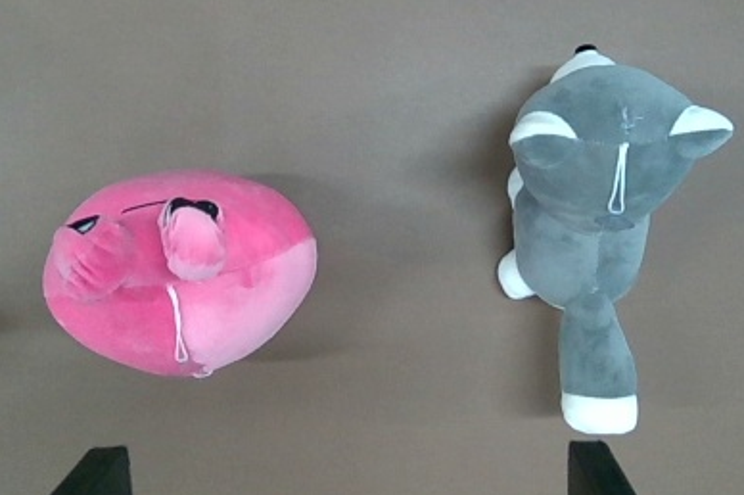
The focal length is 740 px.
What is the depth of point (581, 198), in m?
0.485
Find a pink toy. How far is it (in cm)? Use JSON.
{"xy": [175, 269], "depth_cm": 43.6}
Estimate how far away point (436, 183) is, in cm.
61.7
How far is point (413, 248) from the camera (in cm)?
61.9
